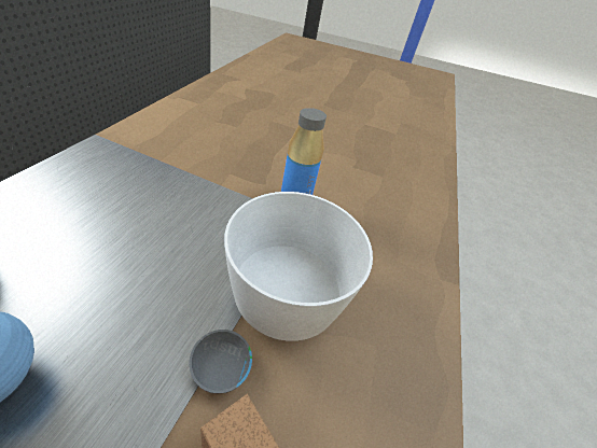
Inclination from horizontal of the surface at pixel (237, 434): 0°
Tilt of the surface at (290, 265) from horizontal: 0°
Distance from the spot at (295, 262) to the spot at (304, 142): 13.5 cm
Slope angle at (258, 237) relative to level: 81°
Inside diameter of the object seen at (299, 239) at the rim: 12.8 cm
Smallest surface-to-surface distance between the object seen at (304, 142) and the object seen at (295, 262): 5.2 cm
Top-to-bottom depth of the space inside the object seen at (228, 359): 0.9 cm
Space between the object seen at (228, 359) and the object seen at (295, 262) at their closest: 1.6 cm
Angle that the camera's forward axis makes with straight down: 46°
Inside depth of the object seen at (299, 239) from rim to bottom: 7.2 cm
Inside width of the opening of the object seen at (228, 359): 4.7 cm
